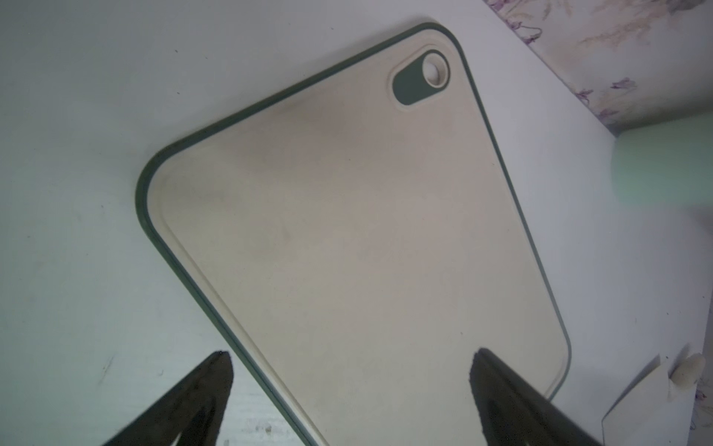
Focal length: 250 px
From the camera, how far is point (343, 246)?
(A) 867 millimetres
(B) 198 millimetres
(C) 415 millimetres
B
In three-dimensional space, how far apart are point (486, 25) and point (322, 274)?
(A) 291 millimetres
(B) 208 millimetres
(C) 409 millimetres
A
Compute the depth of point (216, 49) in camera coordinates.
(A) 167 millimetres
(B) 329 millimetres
A
